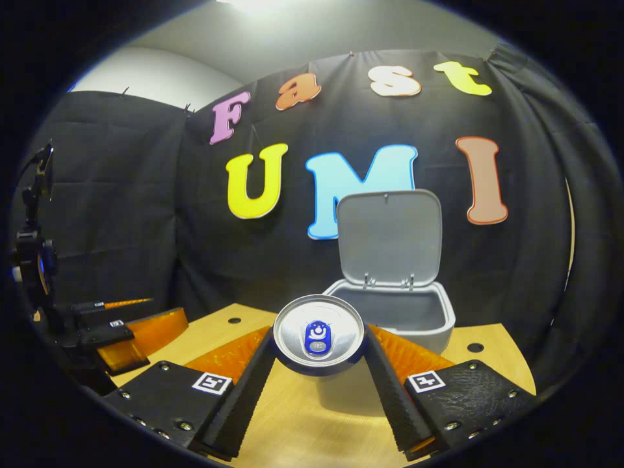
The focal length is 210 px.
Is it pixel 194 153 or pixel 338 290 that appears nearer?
pixel 338 290

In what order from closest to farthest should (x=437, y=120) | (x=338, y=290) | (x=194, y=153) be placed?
(x=338, y=290)
(x=437, y=120)
(x=194, y=153)

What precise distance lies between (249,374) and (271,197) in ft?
2.208

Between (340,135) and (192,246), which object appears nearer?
(340,135)

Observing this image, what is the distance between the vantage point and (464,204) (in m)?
0.461

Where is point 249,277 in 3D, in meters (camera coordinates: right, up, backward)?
(-0.256, -0.198, -0.799)

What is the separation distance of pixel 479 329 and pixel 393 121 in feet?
2.742

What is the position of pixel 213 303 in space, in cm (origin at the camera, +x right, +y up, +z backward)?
(-49.1, -38.4, -89.2)

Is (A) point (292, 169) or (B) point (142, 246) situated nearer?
(A) point (292, 169)

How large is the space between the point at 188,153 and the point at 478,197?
125.1cm

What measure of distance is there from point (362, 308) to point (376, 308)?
0.029m

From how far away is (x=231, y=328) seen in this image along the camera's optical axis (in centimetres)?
67.4

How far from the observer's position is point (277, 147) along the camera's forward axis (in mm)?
694

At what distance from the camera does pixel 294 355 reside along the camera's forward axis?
110 millimetres

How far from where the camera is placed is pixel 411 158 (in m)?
0.500

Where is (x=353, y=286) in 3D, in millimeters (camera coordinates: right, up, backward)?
(82, -118, -388)

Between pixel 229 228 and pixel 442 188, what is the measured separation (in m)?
0.783

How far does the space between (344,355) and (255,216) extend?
0.683 m

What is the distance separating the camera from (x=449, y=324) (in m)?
0.179

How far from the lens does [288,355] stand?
0.356 feet

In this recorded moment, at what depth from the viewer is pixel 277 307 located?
78.1 centimetres

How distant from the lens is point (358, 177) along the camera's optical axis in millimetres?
570

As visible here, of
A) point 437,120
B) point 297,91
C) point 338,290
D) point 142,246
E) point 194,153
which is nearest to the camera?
point 338,290
